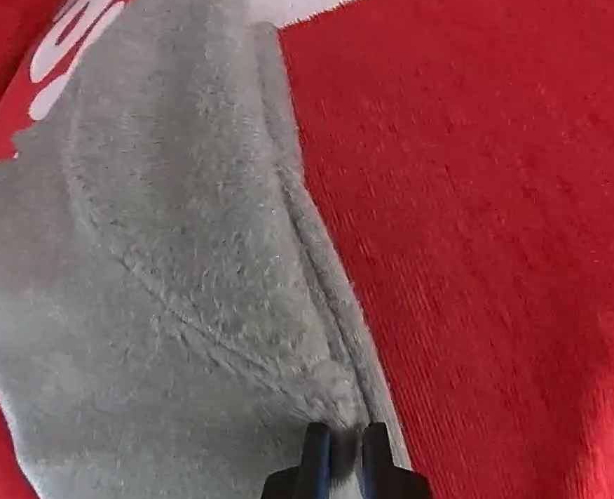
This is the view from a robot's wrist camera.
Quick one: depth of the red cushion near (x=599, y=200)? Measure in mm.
Maybe 110 millimetres.
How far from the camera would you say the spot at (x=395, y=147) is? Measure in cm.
Maybe 14.2 centimetres.
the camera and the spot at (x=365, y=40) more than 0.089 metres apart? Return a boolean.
true
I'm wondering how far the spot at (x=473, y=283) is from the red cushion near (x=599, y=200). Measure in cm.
Around 4.9 centimetres.
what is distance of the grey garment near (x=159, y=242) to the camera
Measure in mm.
I'd say 127 millimetres.
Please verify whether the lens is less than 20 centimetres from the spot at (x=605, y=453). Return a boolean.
true
